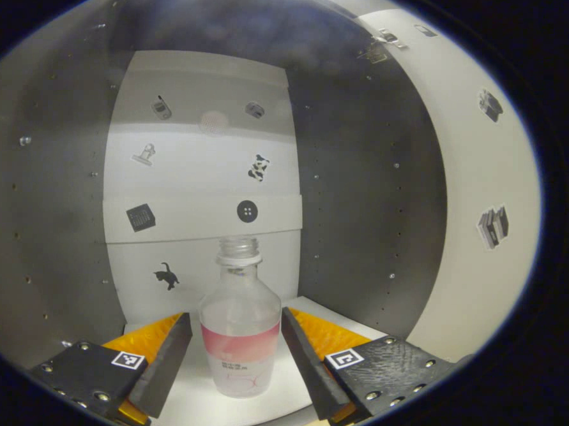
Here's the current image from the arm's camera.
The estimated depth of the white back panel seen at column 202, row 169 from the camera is 12.1 in.
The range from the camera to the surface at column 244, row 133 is 13.8 in.
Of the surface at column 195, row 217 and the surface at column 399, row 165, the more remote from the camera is the surface at column 195, row 217.
